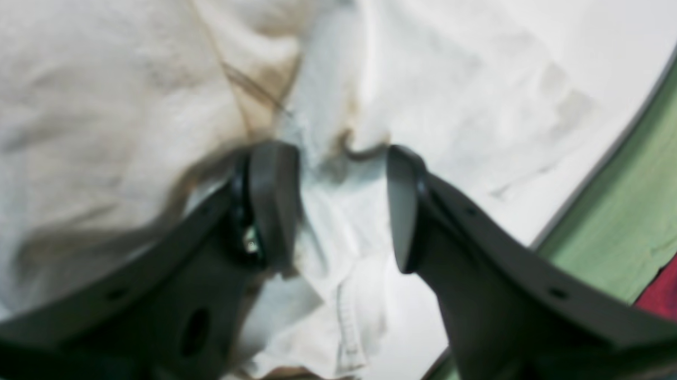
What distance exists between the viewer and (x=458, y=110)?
12.1 cm

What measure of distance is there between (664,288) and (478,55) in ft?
1.22

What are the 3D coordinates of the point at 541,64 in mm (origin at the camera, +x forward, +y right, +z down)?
(128, 86, -54)

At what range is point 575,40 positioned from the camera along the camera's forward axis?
13.8cm

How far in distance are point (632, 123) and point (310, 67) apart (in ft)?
0.65

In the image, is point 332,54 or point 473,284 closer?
point 473,284

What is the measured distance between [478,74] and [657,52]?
12.9 centimetres

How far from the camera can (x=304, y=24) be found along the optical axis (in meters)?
0.10

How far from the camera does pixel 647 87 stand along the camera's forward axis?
168 mm

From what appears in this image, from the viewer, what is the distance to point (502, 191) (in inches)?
5.77

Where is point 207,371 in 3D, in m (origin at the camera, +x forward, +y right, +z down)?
(0.079, -0.034, 0.047)

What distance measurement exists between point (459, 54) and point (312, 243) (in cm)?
9.1

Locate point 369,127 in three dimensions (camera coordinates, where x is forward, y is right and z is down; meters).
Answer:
(0.113, 0.011, -0.023)

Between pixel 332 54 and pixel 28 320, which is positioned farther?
pixel 332 54

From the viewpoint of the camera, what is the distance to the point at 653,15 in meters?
0.15

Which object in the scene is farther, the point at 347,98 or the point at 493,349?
the point at 347,98

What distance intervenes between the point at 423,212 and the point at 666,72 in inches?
7.74

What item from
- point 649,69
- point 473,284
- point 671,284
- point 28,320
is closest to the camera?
point 28,320

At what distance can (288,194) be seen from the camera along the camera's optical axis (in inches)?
3.90

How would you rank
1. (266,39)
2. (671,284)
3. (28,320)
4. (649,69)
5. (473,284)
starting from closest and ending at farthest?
(28,320) < (473,284) < (266,39) < (649,69) < (671,284)

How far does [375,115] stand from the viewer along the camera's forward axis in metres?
0.11

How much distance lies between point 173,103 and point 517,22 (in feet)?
0.43

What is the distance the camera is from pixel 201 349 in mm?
74
